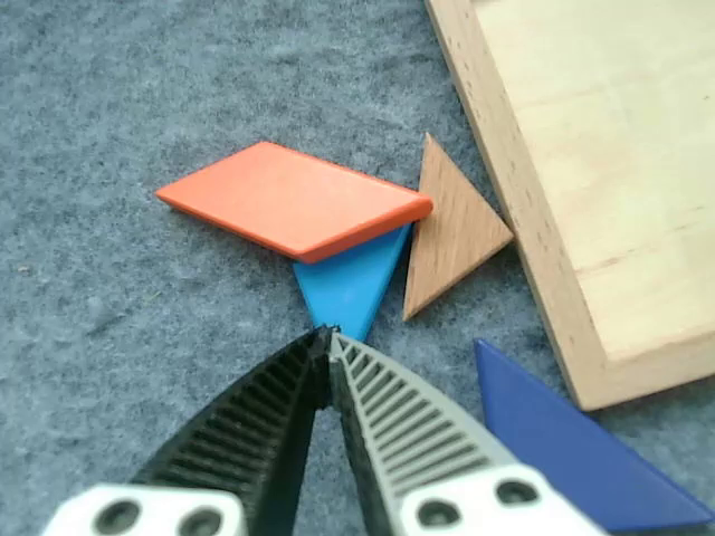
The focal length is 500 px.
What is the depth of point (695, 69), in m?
0.12
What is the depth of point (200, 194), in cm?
12.9
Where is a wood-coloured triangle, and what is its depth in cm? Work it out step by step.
Pixel: (463, 231)
Edge pixels: (416, 227), (511, 239)
Size in pixels = sqrt((511 - 416)^2 + (239 - 227)^2) = 96 px
Real size ≈ 2.2 cm
Distance from the camera = focal length * real size / size in pixels = 500 * 2.2 / 96 = 11.5 cm
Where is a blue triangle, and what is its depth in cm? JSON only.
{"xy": [619, 490], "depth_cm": 11.0}
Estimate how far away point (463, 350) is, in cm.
12.8
